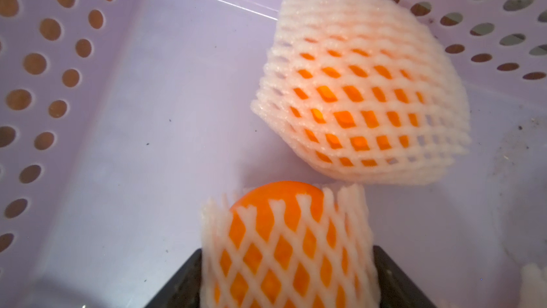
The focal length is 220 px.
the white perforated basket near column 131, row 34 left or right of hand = left
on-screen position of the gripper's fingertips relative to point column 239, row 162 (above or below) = below
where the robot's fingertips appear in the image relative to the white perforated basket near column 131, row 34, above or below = below
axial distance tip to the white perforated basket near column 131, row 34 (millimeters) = 74
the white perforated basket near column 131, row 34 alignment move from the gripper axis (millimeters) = left by 92, up by 80
